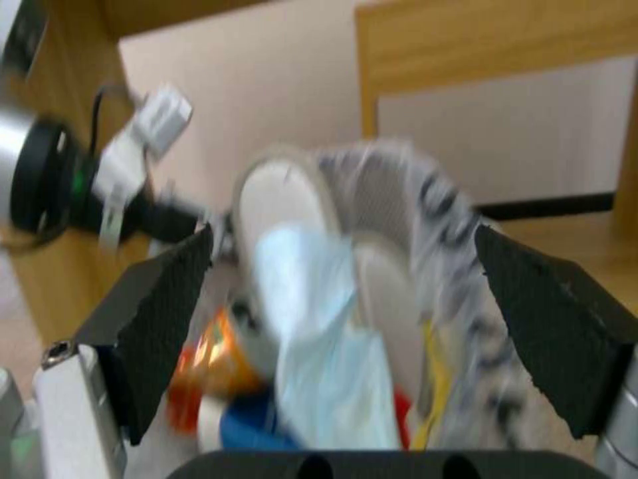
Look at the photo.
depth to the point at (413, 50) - 45.0 centimeters
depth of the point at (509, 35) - 42.4 centimeters
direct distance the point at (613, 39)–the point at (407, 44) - 25.7 centimeters
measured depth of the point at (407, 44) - 44.9 centimeters
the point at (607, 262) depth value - 61.9 centimeters
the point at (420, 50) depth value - 44.9 centimeters
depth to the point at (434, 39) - 44.2 centimeters
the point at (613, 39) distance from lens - 41.0 centimeters
